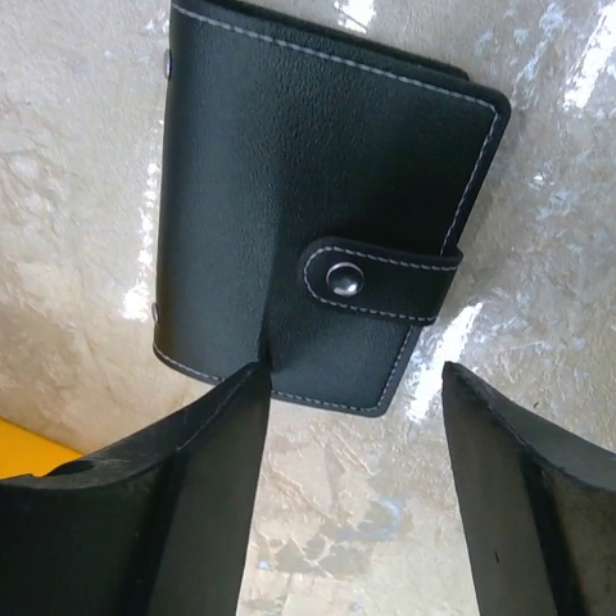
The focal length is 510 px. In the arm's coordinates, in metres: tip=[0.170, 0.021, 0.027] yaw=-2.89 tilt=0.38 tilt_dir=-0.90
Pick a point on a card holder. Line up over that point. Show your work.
Card holder: at (329, 154)
Going straight down, the gripper lands at: (357, 370)
Error right in the picture ≈ -0.006 m
Error up in the picture ≈ 0.064 m
Picture right, in the arm's axes = (cos(yaw), sin(yaw)) = (cos(-2.89), sin(-2.89)) = (-0.969, -0.249)
Picture up, in the arm's axes = (-sin(yaw), cos(yaw)) = (0.249, -0.969)
Move = error right × picture right + error up × picture up = -0.006 × (-0.969, -0.249) + 0.064 × (0.249, -0.969) = (0.022, -0.061) m
Target = tip + move = (0.170, 0.021) + (0.022, -0.061) = (0.192, -0.040) m
Distance to move = √(0.022² + (-0.061)²) = 0.065 m
Lined up before moving (within 0.02 m)? 0.065 ≥ 0.02, so no
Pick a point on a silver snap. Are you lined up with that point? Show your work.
Silver snap: at (345, 279)
Going straight down, the gripper lands at: (357, 370)
Error right in the picture ≈ -0.003 m
Error up in the picture ≈ 0.034 m
Picture right, in the arm's axes = (cos(yaw), sin(yaw)) = (cos(-2.89), sin(-2.89)) = (-0.969, -0.249)
Picture up, in the arm's axes = (-sin(yaw), cos(yaw)) = (0.249, -0.969)
Move = error right × picture right + error up × picture up = -0.003 × (-0.969, -0.249) + 0.034 × (0.249, -0.969) = (0.011, -0.032) m
Target = tip + move = (0.170, 0.021) + (0.011, -0.032) = (0.181, -0.011) m
Distance to move = √(0.011² + (-0.032)²) = 0.034 m
Lined up (within 0.02 m)? 0.034 ≥ 0.02, so no
